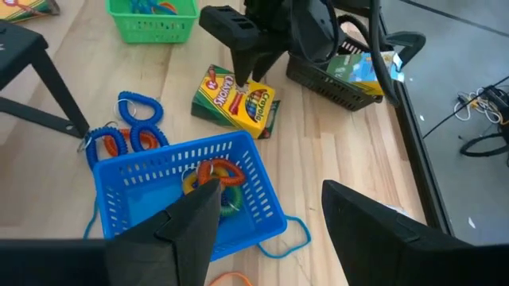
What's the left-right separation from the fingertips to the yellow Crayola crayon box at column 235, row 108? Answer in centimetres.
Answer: Approximately 3 centimetres left.
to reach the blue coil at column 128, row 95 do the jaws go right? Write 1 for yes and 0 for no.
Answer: 0
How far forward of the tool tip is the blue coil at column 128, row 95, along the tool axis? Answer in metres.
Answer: The blue coil at column 128, row 95: 0.22 metres.
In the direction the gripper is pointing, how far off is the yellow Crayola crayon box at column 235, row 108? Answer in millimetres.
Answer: 223 millimetres from the fingertips.
